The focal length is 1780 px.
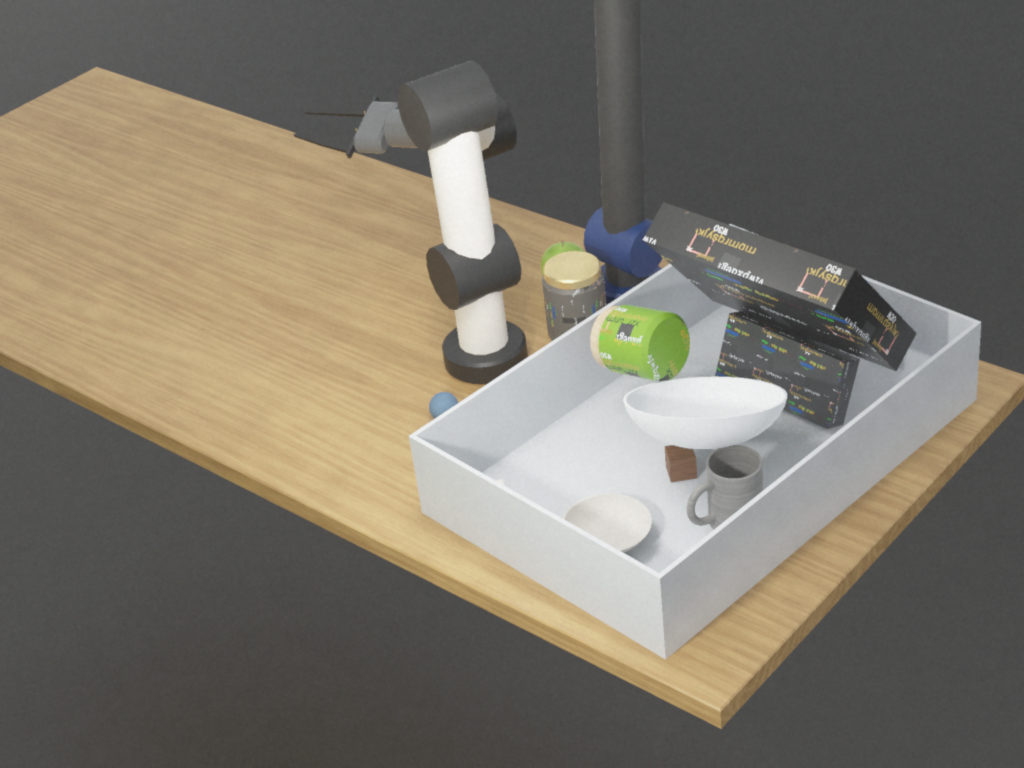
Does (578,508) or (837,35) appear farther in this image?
(837,35)

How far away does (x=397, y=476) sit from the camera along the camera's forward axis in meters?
2.27

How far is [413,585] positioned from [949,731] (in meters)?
0.97

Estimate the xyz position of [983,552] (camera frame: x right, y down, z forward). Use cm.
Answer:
(82.9, 29.6, 312.8)

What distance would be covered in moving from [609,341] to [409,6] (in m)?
3.27

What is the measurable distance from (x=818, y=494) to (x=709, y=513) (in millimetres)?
133

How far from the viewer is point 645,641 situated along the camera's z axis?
6.452 feet

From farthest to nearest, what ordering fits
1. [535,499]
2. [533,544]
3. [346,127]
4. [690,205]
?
1. [346,127]
2. [690,205]
3. [535,499]
4. [533,544]

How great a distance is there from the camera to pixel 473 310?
236.3 cm

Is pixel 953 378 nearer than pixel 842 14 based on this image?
Yes

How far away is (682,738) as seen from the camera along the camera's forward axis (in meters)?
2.85

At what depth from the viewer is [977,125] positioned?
171.52 inches

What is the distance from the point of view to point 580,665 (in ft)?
9.86

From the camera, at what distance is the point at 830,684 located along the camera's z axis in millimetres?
2911

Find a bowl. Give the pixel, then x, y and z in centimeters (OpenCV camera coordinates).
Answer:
(611, 519), at (12.0, 16.3, 214.3)

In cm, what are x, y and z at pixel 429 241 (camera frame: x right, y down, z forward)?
(-12.6, -21.8, 272.5)

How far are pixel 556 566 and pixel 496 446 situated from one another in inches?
10.47

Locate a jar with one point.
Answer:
(640, 342)

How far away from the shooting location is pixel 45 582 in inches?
130.72
